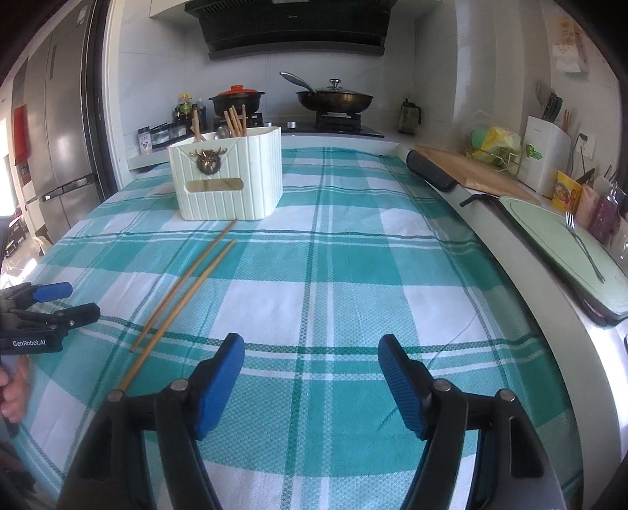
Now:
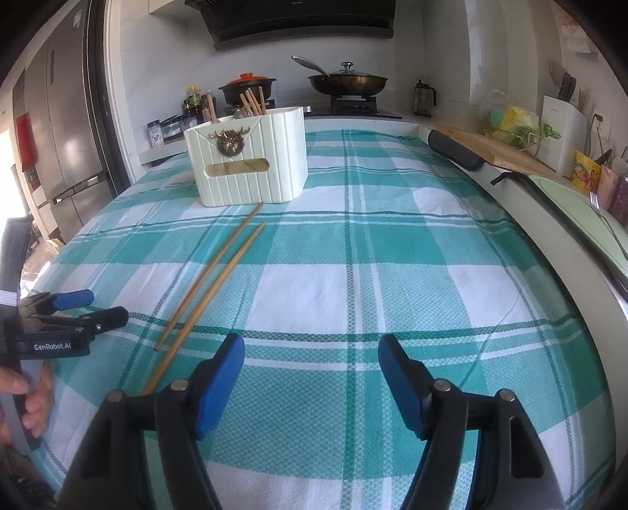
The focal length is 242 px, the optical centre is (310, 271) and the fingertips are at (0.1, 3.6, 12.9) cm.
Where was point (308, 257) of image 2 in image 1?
[271, 274]
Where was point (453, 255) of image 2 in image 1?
[411, 276]
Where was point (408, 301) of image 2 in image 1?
[358, 319]
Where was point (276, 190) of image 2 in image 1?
[249, 208]
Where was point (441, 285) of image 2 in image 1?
[393, 305]
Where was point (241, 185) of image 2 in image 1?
[217, 202]
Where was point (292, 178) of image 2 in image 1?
[264, 197]
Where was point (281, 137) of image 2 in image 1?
[255, 159]
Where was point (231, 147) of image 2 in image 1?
[209, 166]
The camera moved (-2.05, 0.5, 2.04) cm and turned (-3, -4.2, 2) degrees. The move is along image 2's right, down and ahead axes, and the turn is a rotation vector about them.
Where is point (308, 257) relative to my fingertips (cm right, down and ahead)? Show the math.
Same point in image 1: (271, 274)
Lens distortion: small
Without the rotation = (271, 274) rotated by (3, 4.2, -2) degrees = (289, 262)
Parallax in x = 289 - 308 = -19 px
Pixels from centre = 289 - 310 = -21 px
Depth = (focal length × move right - pixels from centre × move ahead) / parallax = (242 × (-2.05) - (-21) × 2.04) / (-19) = (-496.1 - (-42.84)) / (-19) = -453.26 / (-19) = 23.9 cm
Right of the camera = (x - centre x) × depth / focal length = (308 - 310) × 23.9 / 242 = -0.2 cm
Down from the camera = (y - centre y) × depth / focal length = (257 - 271) × 23.9 / 242 = -1.4 cm
From the fingertips = (right, down, depth) - fingertips = (-0.2, -1.4, 23.9) - (0.1, 3.6, 12.9) = (-0.3, -5.0, 11.0) cm
If I closed now, would that point be between the fingertips? no
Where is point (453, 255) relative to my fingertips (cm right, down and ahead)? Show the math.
Same point in image 1: (411, 276)
Lens distortion: too large to triangulate
Depth by eye ≈ 21.9 cm
Right of the camera ≈ 14.9 cm
Down from the camera ≈ -1.7 cm
From the fingertips = (right, down, depth) - fingertips = (14.9, -1.7, 21.9) - (0.1, 3.6, 12.9) = (14.8, -5.3, 9.0) cm
If I closed now, would that point be between the fingertips? no
